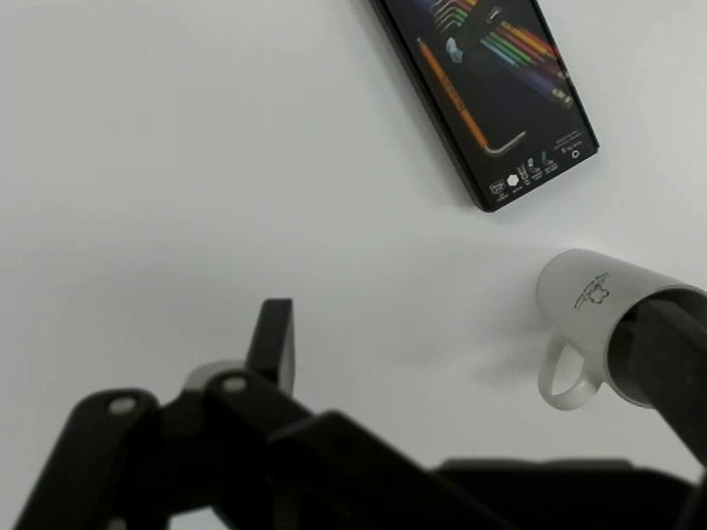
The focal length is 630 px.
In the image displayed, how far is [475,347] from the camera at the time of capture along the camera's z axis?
1.740ft

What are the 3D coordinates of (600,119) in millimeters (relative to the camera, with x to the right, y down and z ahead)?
(191, -113, 491)

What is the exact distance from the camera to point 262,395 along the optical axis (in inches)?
4.43

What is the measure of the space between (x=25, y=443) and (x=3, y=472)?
3.2 centimetres

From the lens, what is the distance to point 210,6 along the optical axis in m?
0.437

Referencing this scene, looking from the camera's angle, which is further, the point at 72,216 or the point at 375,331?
the point at 375,331

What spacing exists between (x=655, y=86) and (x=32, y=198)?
0.475 m

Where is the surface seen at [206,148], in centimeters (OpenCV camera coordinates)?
(-10.7, -8.5, 46.1)

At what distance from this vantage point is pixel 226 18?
440 mm

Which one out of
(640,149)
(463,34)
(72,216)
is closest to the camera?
(463,34)

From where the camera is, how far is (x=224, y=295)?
19.36 inches

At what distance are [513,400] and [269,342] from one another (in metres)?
0.454

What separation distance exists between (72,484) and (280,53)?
1.326ft

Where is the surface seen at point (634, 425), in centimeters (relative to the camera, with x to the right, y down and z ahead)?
(25.1, 14.3, 57.0)

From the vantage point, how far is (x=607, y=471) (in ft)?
0.320

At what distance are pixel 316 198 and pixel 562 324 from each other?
206mm

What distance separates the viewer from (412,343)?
20.56 inches

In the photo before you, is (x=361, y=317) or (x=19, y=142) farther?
(x=361, y=317)

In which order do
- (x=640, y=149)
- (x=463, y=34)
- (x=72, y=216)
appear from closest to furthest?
1. (x=463, y=34)
2. (x=72, y=216)
3. (x=640, y=149)

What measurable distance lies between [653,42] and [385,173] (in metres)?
0.226

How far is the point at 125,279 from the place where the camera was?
18.87 inches

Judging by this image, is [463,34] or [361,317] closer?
[463,34]

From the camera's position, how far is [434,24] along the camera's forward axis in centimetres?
42.6
